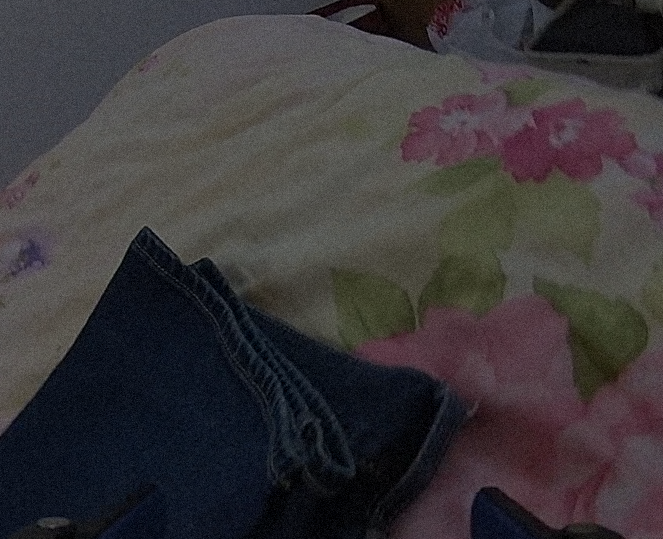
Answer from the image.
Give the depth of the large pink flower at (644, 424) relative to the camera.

Around 0.189 m.

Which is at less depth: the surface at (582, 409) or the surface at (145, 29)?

Looks like the surface at (582, 409).

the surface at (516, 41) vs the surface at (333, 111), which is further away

The surface at (516, 41) is deeper.

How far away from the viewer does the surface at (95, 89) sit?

Somewhere near 1.677 m.

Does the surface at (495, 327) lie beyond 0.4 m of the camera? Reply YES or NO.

NO

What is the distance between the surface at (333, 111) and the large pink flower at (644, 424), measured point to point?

Looks like 0.309 m.

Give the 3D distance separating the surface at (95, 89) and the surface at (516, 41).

The distance is about 1.283 m.

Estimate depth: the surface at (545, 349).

It's 0.214 m away.

